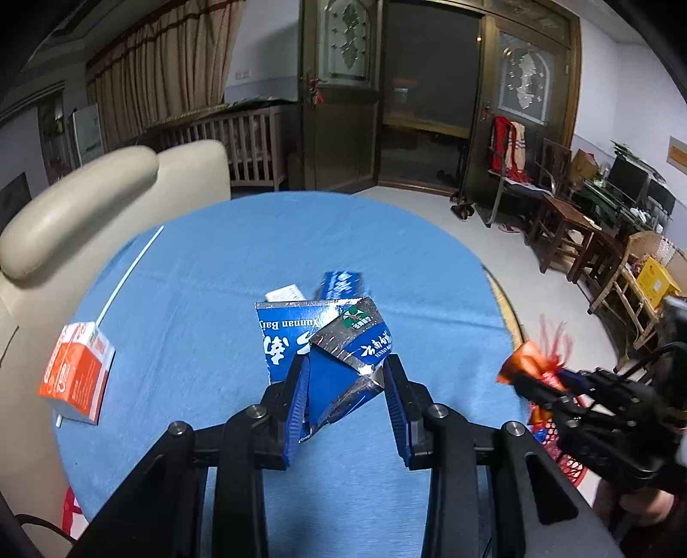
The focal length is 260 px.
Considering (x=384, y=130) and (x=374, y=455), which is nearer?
(x=374, y=455)

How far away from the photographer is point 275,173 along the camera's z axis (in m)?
1.840

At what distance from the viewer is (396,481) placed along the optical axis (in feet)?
0.679

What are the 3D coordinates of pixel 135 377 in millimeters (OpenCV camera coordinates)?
(-288, 117, 266)

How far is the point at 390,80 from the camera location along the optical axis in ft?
5.759

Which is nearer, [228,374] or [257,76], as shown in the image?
[228,374]

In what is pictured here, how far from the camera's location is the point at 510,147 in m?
1.691

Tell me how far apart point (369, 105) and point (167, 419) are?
2.323 meters

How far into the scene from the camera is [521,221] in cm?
200.6

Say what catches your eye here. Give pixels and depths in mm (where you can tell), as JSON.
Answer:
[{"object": "cream armchair", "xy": [86, 193]}, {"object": "white straw", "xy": [129, 271], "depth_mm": 435}, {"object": "blue-clothed round table", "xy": [214, 278], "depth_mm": 425}]

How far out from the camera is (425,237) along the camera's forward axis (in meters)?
0.548

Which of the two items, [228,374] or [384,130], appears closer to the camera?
[228,374]

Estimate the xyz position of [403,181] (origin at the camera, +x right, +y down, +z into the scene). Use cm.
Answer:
(60.8, -112.1, 240.9)

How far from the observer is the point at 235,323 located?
353 millimetres

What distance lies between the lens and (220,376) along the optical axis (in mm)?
289

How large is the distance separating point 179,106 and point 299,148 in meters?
1.794

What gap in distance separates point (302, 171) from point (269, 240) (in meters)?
1.434

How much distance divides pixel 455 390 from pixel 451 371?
28mm
